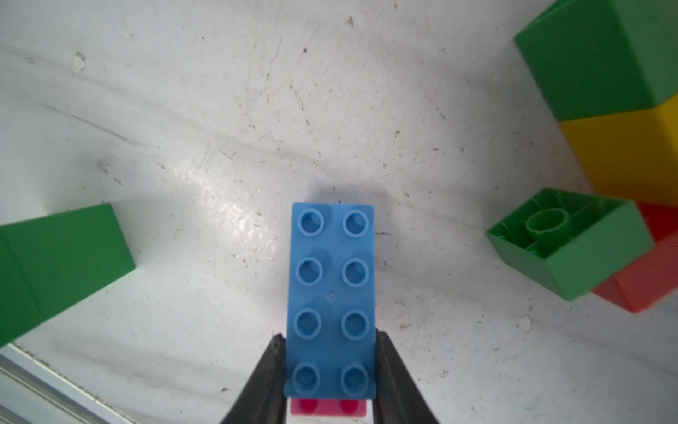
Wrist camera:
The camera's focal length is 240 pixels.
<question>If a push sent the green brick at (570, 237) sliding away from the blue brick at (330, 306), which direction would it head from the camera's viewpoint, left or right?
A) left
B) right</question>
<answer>B) right</answer>
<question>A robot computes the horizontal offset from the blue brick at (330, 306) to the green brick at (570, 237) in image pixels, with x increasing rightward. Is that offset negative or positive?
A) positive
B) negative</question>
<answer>A) positive</answer>
